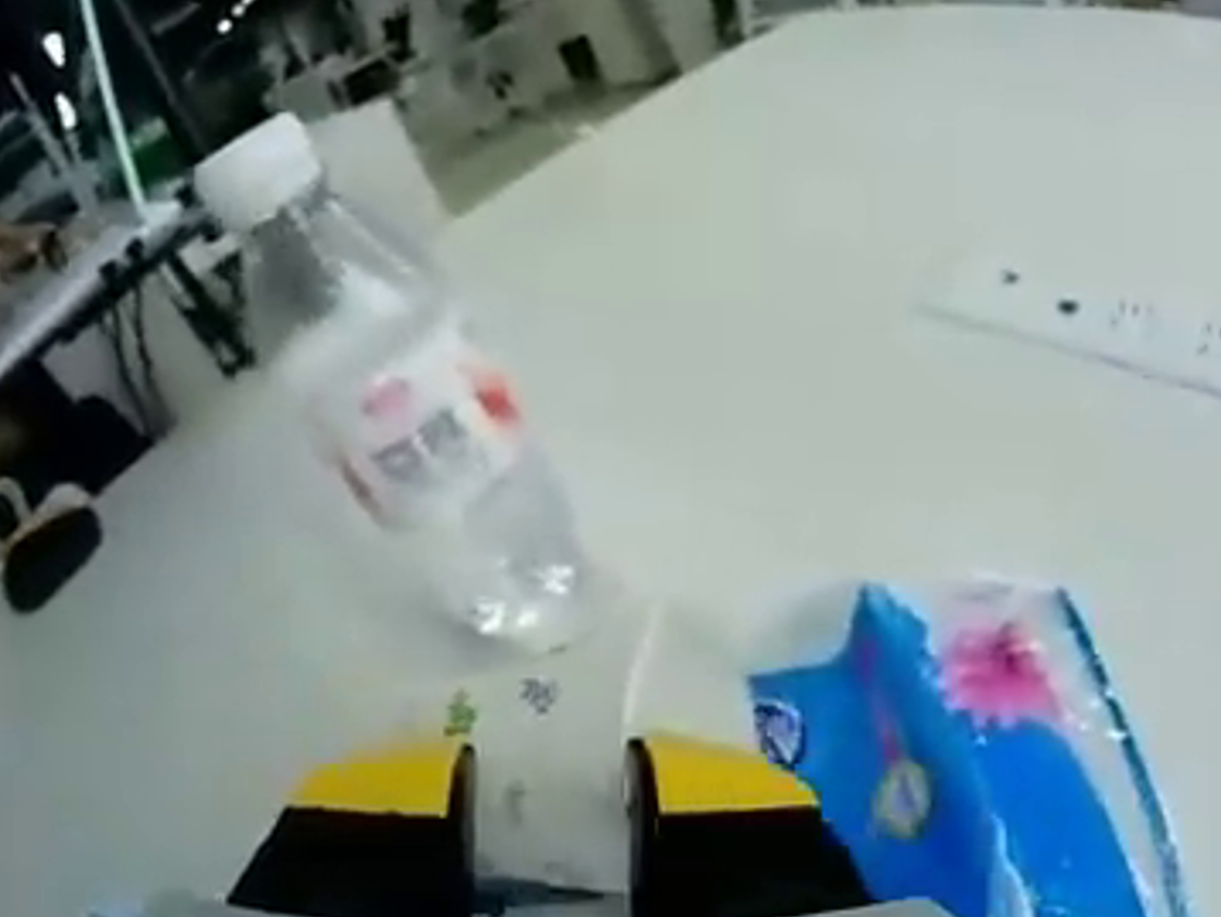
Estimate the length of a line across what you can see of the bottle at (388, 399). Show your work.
Actual span ≈ 5.1 cm
Edge pixels: (318, 446), (474, 342)
Span in pixels = √((474 - 318)² + (446 - 342)²) = 187 px
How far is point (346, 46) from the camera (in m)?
4.362
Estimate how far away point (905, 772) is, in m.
0.135
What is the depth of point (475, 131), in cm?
444.6
